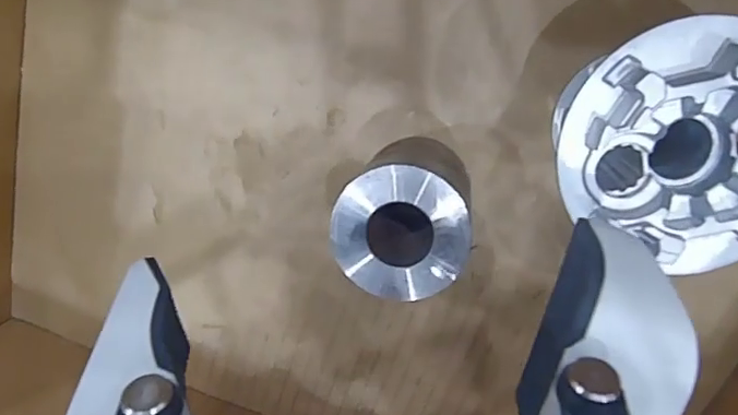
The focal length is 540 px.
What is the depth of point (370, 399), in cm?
21.8
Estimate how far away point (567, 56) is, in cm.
16.2
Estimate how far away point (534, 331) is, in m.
0.195
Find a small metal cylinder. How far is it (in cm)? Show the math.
Position in the image: (402, 220)
Edges: (331, 219), (471, 219)
Span in the image = 471 − 331 = 140 px
Real span ≈ 3.7 cm
Depth = focal length × real span / span in the image = 540 × 3.7 / 140 = 14.3 cm
